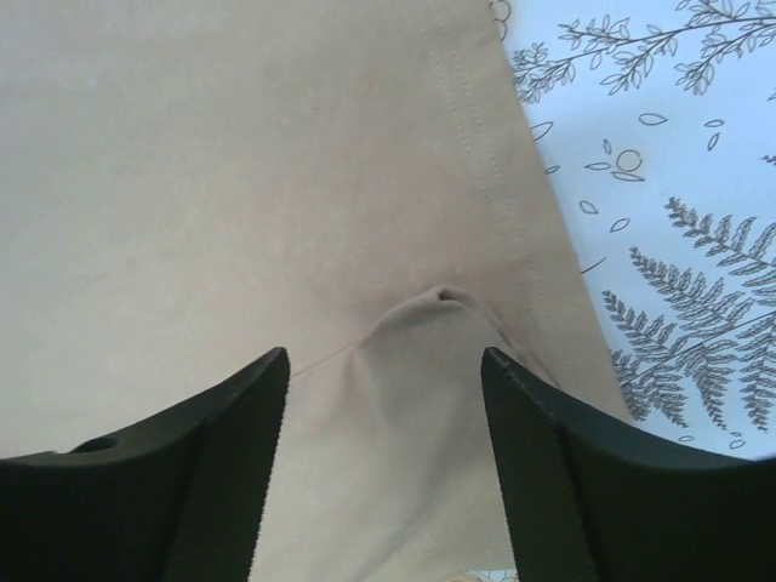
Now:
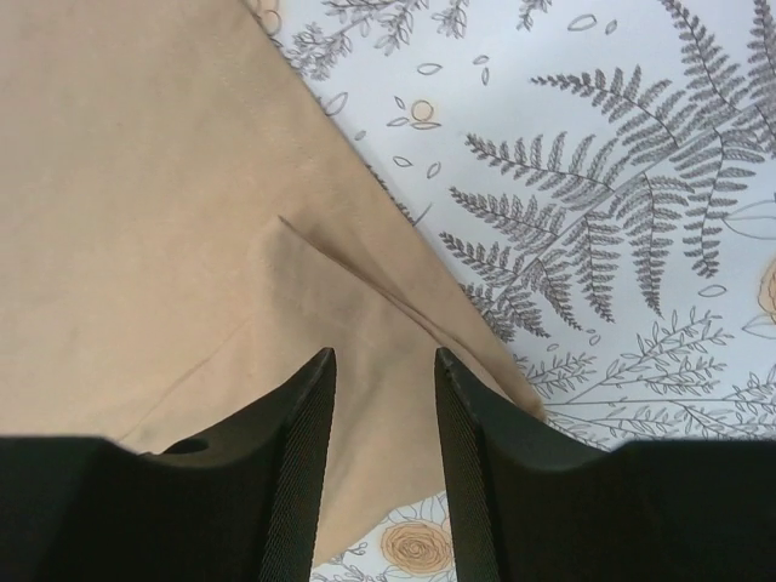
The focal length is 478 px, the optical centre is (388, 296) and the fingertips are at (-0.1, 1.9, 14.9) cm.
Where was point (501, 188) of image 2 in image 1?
[688, 262]
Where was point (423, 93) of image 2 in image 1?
[637, 143]
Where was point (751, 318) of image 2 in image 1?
out of view
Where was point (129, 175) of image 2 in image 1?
[304, 158]
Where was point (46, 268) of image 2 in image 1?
[186, 227]
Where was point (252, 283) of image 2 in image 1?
[393, 302]
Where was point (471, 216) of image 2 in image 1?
[643, 282]
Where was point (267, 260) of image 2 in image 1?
[418, 284]
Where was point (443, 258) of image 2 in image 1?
[599, 318]
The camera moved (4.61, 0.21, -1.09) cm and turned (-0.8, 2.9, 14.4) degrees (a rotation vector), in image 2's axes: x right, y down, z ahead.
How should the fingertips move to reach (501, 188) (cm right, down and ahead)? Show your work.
Same point in image 1: (688, 262)
Lens distortion: small
Corrected for the turn = (688, 262) rotated by (0.8, -2.9, -14.4) degrees = (638, 188)
Disparity in x = 638 - 501 = 137 px
Pixels from centre = 638 - 388 = 250 px
Depth = (focal length * move right - pixels from centre * move ahead) / disparity = (478 * 4.61 - 250 * (-1.09)) / 137 = (2203.58 - (-272.5)) / 137 = 2476.08 / 137 = 18.1 cm
Right of the camera = (x - centre x) * depth / focal length = (501 - 388) * 18.1 / 478 = 4.3 cm
Down from the camera = (y - centre y) * depth / focal length = (188 - 296) * 18.1 / 478 = -4.1 cm
From the fingertips = (right, down, depth) - fingertips = (4.3, -4.1, 18.1) - (-0.1, 1.9, 14.9) = (4.4, -6.0, 3.2) cm
If I closed now, would that point be between the fingertips? no
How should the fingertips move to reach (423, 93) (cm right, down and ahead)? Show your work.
Same point in image 1: (637, 143)
Lens distortion: small
Corrected for the turn = (637, 143) rotated by (0.8, -2.9, -14.4) degrees = (563, 86)
Disparity in x = 563 - 423 = 140 px
Pixels from centre = 563 - 388 = 175 px
Depth = (focal length * move right - pixels from centre * move ahead) / disparity = (478 * 4.61 - 175 * (-1.09)) / 140 = (2203.58 - (-190.75)) / 140 = 2394.33 / 140 = 17.1 cm
Right of the camera = (x - centre x) * depth / focal length = (423 - 388) * 17.1 / 478 = 1.3 cm
Down from the camera = (y - centre y) * depth / focal length = (93 - 296) * 17.1 / 478 = -7.3 cm
From the fingertips = (right, down, depth) - fingertips = (1.3, -7.3, 17.1) - (-0.1, 1.9, 14.9) = (1.4, -9.2, 2.2) cm
If I closed now, would that point be between the fingertips? no
